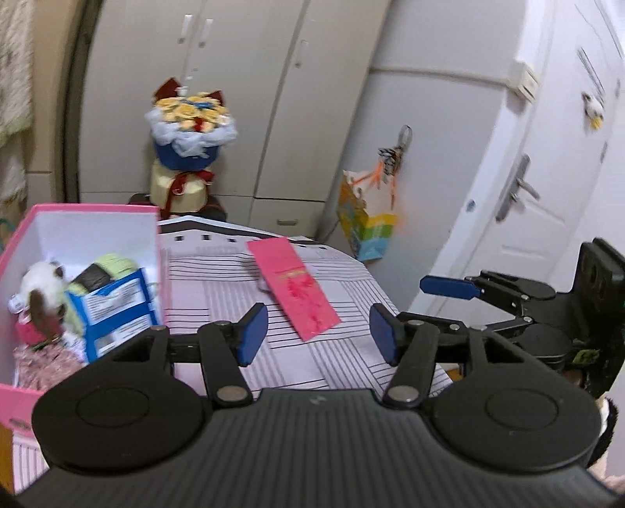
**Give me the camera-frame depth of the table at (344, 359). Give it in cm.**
approx. 38.8 cm

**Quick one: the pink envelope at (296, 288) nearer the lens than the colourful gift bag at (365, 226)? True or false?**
true

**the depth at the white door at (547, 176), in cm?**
approx. 74.6 cm

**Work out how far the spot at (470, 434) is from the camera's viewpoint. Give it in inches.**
approx. 1.6 in

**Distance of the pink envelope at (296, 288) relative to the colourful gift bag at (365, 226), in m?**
approx. 0.477 m

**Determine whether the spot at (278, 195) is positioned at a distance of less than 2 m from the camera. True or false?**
true

